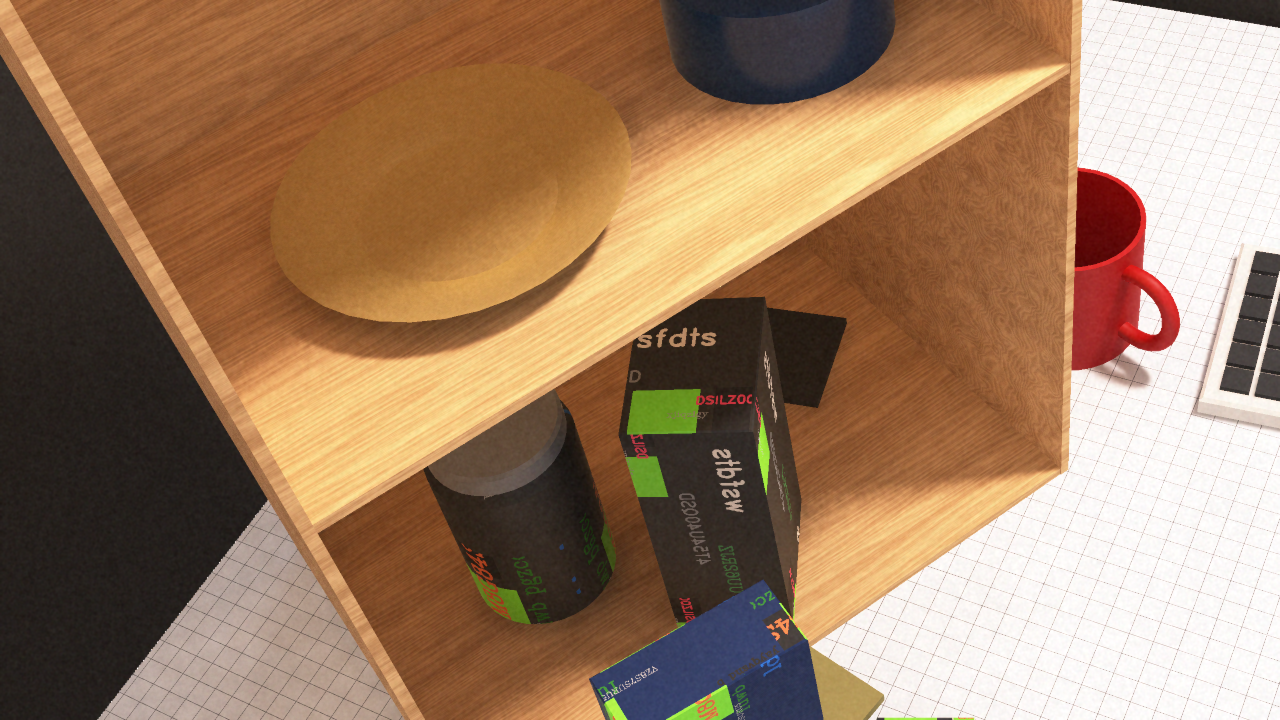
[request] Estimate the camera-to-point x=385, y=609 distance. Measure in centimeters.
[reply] 93.9
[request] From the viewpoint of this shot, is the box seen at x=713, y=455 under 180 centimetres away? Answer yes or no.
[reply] Yes.
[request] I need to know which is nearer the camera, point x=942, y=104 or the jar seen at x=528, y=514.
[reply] point x=942, y=104
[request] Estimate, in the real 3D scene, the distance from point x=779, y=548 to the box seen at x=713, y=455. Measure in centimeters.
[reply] 8.9
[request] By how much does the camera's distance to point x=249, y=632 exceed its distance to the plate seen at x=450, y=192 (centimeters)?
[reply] 24.2
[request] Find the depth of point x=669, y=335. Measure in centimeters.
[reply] 80.0
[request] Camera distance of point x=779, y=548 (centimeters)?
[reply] 83.2
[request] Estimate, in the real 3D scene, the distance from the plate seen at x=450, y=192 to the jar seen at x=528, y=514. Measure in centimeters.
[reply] 19.7
